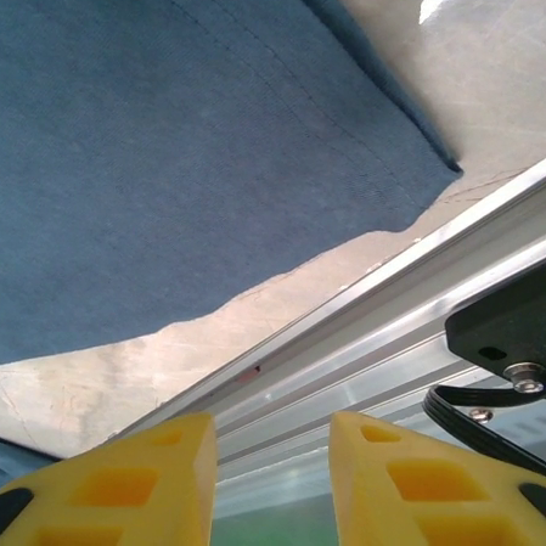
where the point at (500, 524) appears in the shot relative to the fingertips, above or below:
below
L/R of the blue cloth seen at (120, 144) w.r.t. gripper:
left
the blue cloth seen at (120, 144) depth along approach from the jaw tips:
55 mm
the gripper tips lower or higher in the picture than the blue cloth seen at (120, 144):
lower
